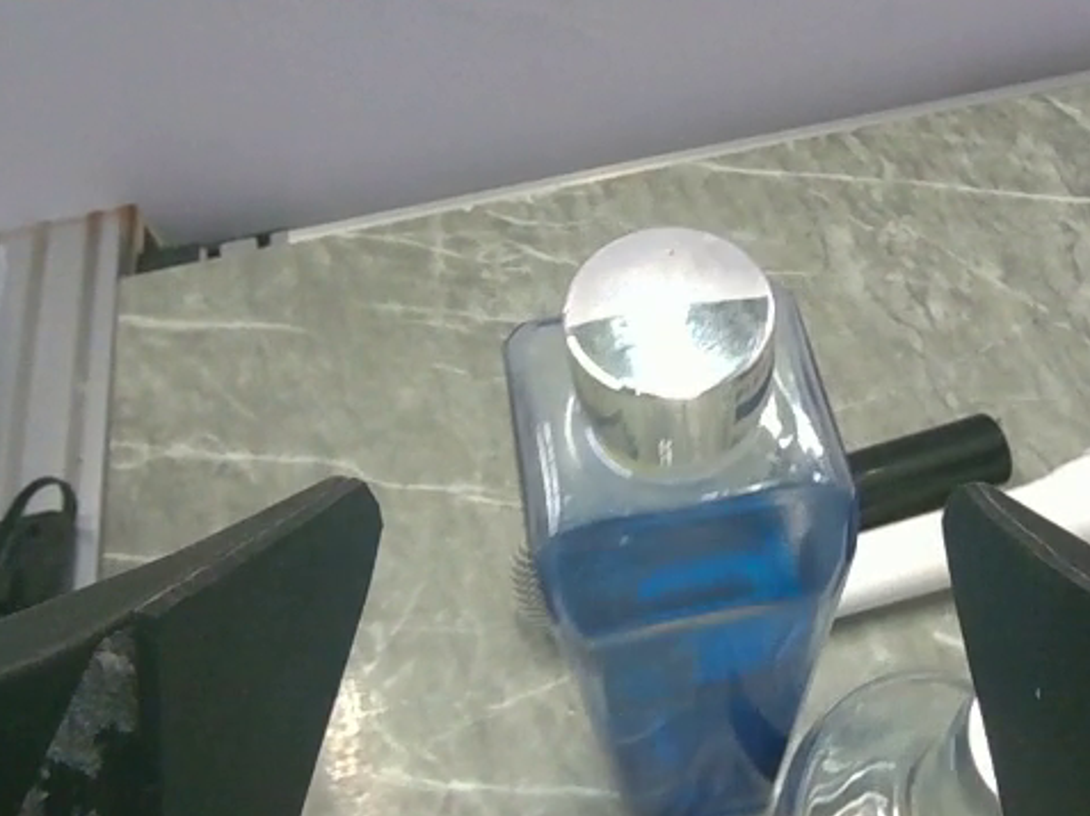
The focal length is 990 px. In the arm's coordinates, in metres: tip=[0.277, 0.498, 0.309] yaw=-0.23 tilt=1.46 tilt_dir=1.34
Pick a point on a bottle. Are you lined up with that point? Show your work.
Bottle: at (677, 444)
Where the gripper would land if it went straight down: (666, 624)
Error right in the image ≈ 0.003 m
Error up in the image ≈ 0.013 m
Image right, in the arm's axes = (cos(yaw), sin(yaw)) = (cos(-0.23), sin(-0.23)) = (0.974, -0.228)
Image up, in the arm's axes = (-sin(yaw), cos(yaw)) = (0.228, 0.974)
Move = error right × image right + error up × image up = 0.003 × (0.974, -0.228) + 0.013 × (0.228, 0.974) = (0.006, 0.012) m
Target = tip + move = (0.277, 0.498) + (0.006, 0.012) = (0.283, 0.510) m
Distance to move = √(0.006² + 0.012²) = 0.013 m
Lined up (within 0.02 m)? 0.013 < 0.02, so yes
